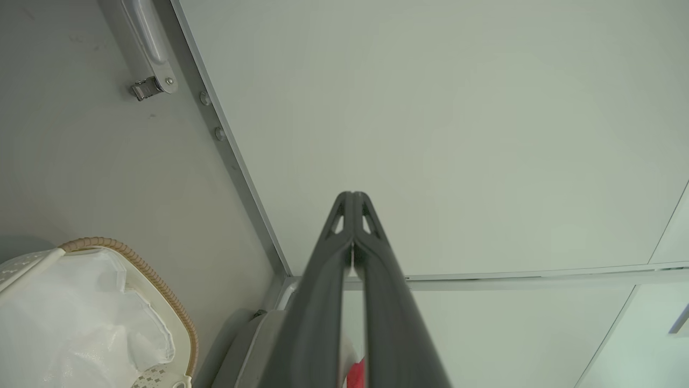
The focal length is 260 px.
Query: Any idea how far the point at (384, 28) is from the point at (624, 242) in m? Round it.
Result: About 0.83 m
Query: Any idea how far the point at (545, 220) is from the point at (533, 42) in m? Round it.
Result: About 0.45 m
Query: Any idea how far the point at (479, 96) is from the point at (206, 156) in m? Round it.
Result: About 0.68 m
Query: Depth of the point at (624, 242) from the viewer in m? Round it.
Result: About 0.67 m
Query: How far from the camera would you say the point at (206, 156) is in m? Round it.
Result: About 0.69 m
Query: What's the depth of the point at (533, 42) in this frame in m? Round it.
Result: About 0.48 m
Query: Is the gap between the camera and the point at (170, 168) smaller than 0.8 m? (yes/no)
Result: Yes
